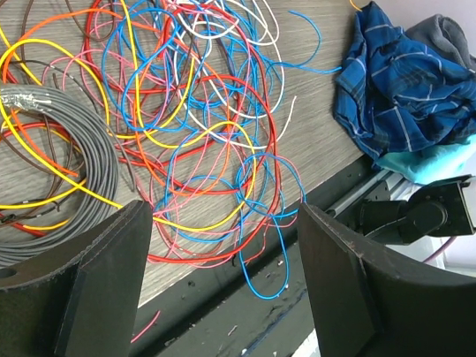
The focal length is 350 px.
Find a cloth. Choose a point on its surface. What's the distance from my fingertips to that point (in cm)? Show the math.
Where the fingertips would meet: at (223, 210), depth ≈ 14.9 cm
Cloth: at (405, 99), depth ≈ 50.9 cm
Forward = object depth - fingertip depth = 50.9 - 14.9 = 36.0 cm
Right of the fingertips ≈ 26.1 cm
Down from the fingertips ≈ -12.0 cm
Distance = sqrt(forward^2 + right^2 + down^2) = sqrt(36.0^2 + 26.1^2 + (-12.0)^2) = 46.1 cm
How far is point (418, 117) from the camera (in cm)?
52.5
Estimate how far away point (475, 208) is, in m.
0.384
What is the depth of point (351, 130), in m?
0.514
